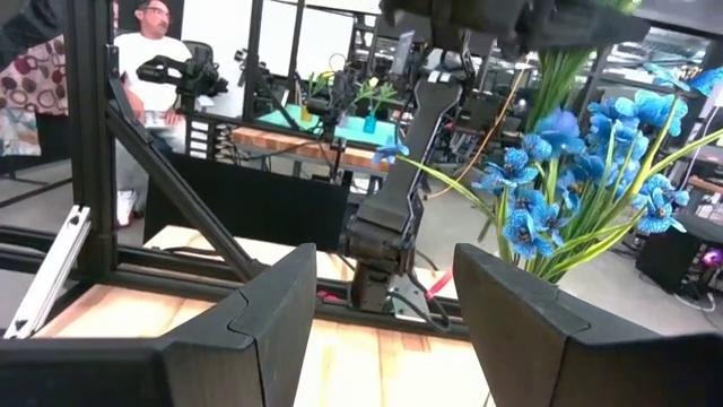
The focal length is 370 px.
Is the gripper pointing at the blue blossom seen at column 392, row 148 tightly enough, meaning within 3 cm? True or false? false
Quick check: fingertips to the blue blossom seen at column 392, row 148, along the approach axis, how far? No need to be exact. approximately 16 in
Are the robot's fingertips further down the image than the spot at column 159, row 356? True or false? false
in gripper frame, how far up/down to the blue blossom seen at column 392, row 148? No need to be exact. down by 2 in
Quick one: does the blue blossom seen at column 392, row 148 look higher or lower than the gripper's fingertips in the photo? higher
